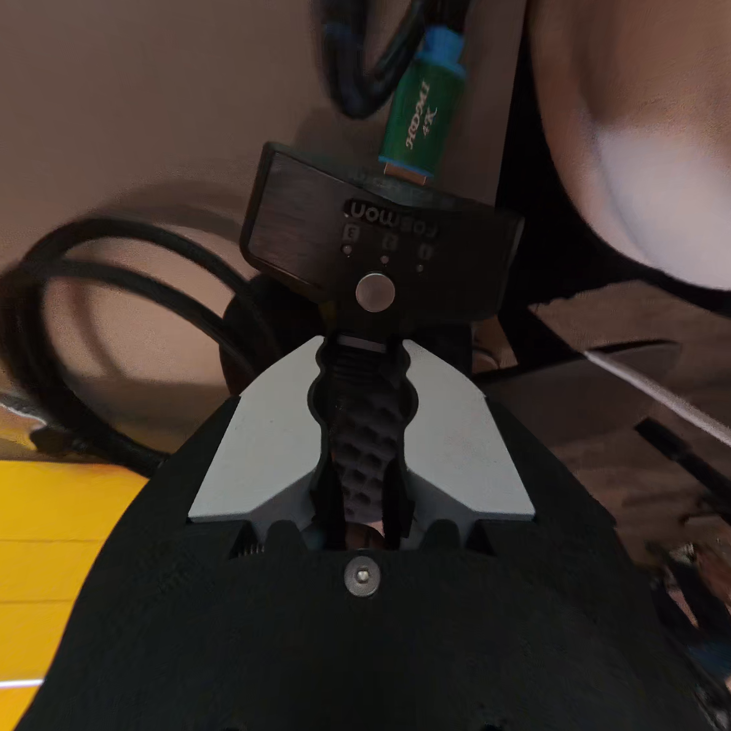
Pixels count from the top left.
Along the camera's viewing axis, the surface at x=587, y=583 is 5.2 centimeters out.
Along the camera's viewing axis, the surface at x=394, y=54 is 8.6 centimeters out.
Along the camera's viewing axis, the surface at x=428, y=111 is 9.1 centimeters out.
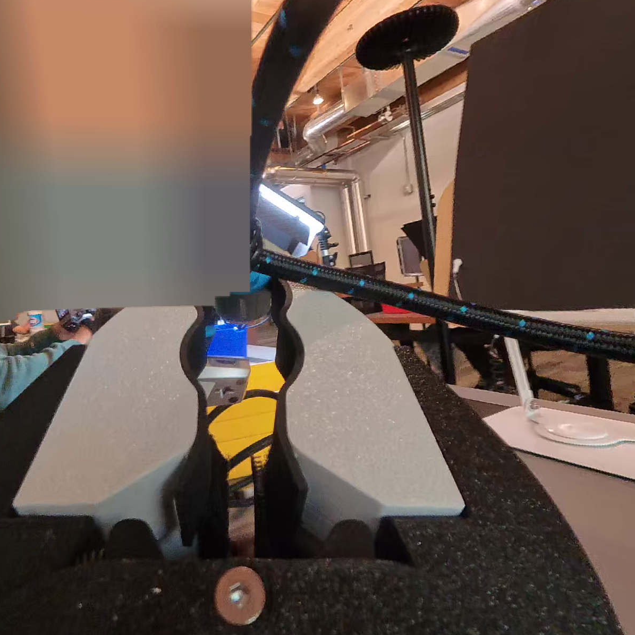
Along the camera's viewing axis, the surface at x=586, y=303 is 54.3 centimeters out.
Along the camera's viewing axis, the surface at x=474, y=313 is 11.0 centimeters out.
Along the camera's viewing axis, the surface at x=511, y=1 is 311.3 centimeters out.
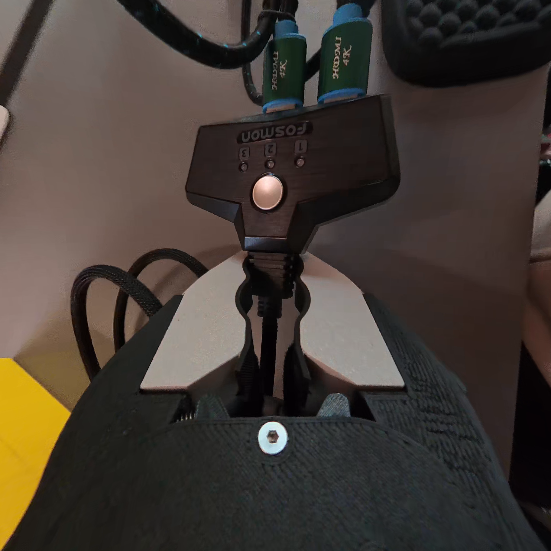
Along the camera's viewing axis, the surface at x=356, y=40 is 9.4 centimeters out.
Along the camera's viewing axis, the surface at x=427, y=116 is 18.5 centimeters out.
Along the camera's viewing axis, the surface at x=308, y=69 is 11.7 centimeters out.
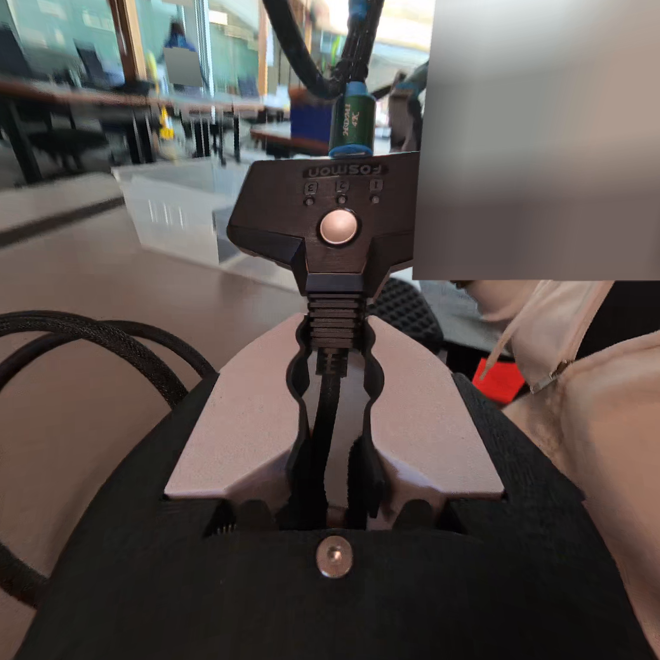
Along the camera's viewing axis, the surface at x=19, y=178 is 285.3 centimeters out.
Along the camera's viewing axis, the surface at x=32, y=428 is 21.8 centimeters out.
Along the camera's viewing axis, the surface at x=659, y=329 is 17.6 centimeters out.
